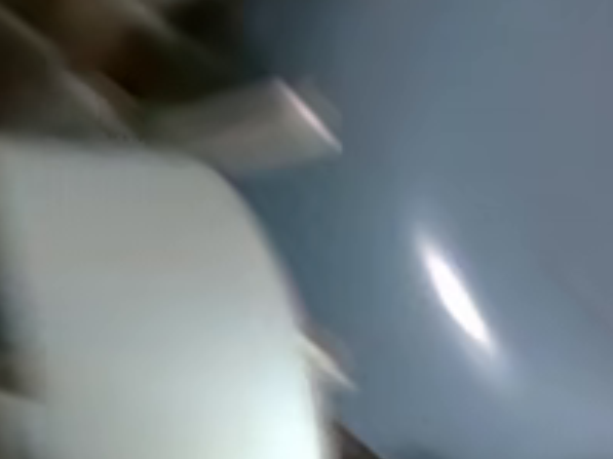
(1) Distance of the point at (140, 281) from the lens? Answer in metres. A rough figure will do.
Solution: Approximately 0.17 metres.
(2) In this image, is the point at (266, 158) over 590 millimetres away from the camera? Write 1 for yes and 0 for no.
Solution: 0
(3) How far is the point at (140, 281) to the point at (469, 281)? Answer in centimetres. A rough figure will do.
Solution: They're about 11 centimetres apart.
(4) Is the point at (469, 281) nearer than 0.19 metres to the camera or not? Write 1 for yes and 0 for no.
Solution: 0
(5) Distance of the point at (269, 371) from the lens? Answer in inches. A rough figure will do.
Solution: Approximately 7 inches.
